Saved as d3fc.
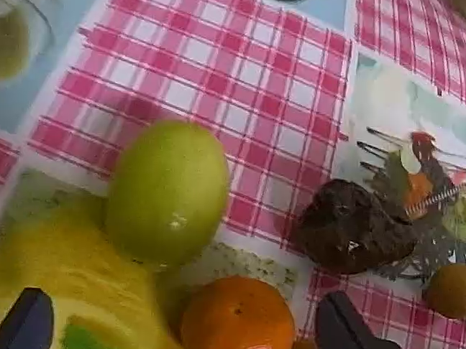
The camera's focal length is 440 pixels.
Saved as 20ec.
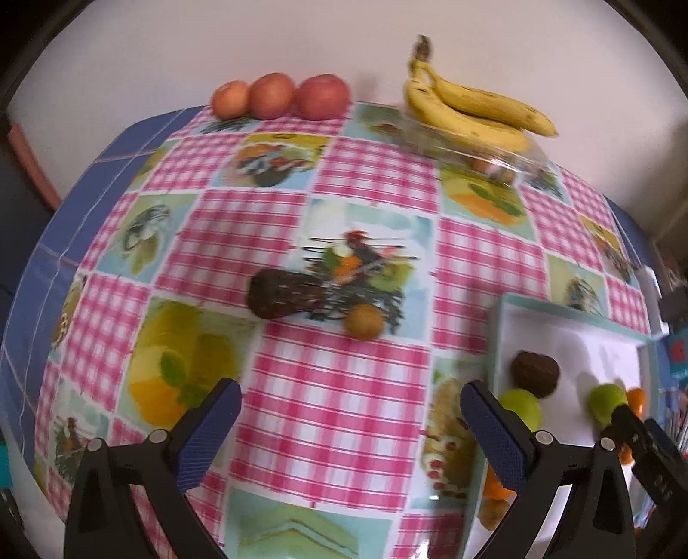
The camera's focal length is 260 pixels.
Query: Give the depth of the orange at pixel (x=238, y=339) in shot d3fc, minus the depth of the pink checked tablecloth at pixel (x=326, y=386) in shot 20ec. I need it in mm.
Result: -47 mm
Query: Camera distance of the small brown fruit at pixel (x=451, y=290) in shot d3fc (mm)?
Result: 163 mm
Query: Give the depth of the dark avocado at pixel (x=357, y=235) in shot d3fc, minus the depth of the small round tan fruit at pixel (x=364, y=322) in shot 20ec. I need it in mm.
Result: -28 mm
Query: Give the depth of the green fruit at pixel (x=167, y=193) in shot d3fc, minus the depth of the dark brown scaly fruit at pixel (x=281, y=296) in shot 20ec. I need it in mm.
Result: -39 mm
